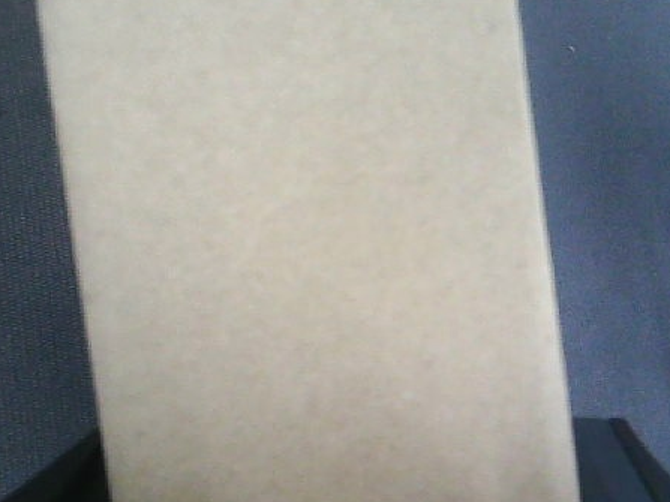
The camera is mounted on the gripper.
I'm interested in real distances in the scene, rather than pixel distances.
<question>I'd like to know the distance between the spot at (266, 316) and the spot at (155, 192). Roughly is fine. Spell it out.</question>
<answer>Sixteen millimetres.</answer>
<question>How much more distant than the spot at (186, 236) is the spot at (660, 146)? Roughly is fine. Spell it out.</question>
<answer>Three hundred four millimetres.</answer>
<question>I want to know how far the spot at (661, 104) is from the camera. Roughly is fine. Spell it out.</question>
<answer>Three hundred eighty-five millimetres.</answer>
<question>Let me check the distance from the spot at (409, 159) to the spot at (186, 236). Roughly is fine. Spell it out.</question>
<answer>Twenty-three millimetres.</answer>
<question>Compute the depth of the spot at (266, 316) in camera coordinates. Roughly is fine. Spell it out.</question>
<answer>Seventy-three millimetres.</answer>
